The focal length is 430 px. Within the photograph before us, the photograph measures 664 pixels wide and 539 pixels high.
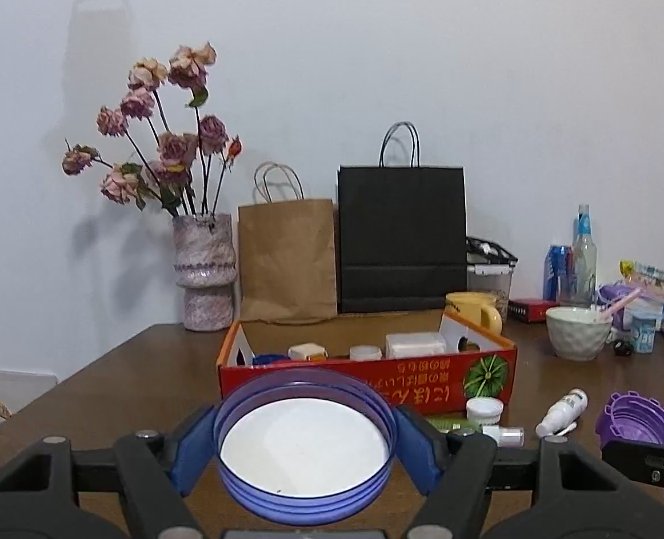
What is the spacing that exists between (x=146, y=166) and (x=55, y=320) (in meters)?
0.507

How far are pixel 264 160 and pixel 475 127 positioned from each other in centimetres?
48.0

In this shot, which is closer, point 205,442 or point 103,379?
point 205,442

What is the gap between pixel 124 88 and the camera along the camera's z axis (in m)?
0.892

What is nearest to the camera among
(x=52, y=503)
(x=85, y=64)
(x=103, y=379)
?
(x=52, y=503)

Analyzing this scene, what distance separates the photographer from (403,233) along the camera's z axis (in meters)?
0.819

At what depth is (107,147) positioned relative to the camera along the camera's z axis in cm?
90.0

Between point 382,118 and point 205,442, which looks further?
point 382,118

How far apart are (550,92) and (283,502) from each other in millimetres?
1082

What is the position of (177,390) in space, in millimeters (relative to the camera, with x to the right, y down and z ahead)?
(-202, 156, 518)

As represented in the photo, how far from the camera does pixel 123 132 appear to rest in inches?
29.59

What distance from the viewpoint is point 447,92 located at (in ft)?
2.933

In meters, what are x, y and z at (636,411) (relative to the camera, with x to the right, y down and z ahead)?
(0.166, 0.071, 0.177)

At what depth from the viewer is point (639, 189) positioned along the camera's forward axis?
2.975 feet

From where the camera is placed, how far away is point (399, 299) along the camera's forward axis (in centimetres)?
82.6

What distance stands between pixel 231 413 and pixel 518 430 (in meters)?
0.303

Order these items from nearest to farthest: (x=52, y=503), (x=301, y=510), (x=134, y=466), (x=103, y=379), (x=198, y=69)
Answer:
(x=52, y=503) → (x=134, y=466) → (x=301, y=510) → (x=103, y=379) → (x=198, y=69)

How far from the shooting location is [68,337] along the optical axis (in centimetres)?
95.3

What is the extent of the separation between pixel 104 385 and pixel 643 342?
867mm

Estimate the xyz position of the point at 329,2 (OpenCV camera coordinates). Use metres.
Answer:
(0.003, -0.637, 0.872)

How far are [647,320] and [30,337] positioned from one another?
56.31 inches

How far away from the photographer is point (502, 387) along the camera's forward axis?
44.1 cm
